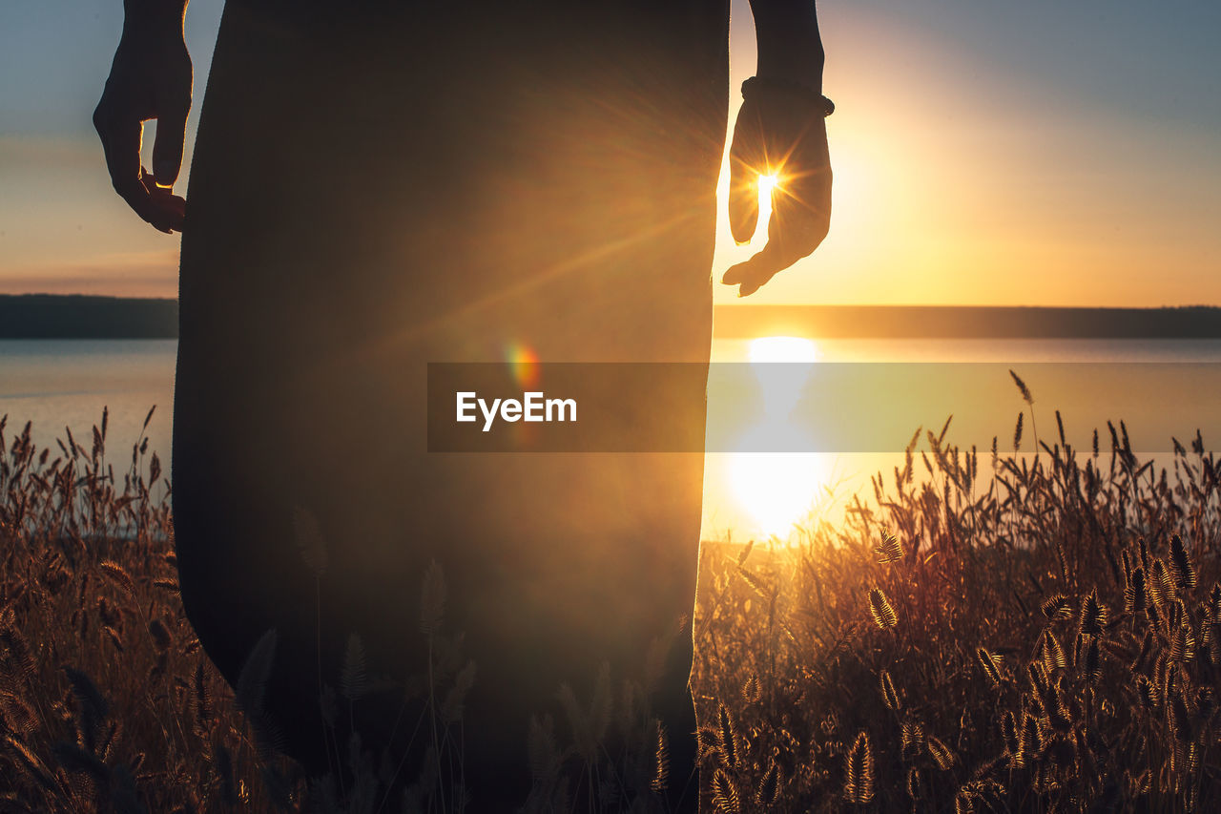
Query: How far from the camera would you say the bracelet is? Tell me briefly.
Result: The distance from the camera to the bracelet is 0.875m.
Query: Figure out the length of the bracelet. Tell me briefly.
Result: In the real world, the longest dimension of the bracelet is about 0.072m.
